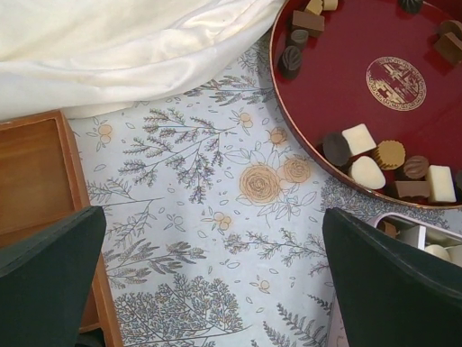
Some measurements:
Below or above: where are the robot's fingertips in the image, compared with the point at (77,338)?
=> Above.
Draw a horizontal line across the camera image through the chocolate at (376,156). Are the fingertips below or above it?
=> Below.
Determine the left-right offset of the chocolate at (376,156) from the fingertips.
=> Right 154 mm.
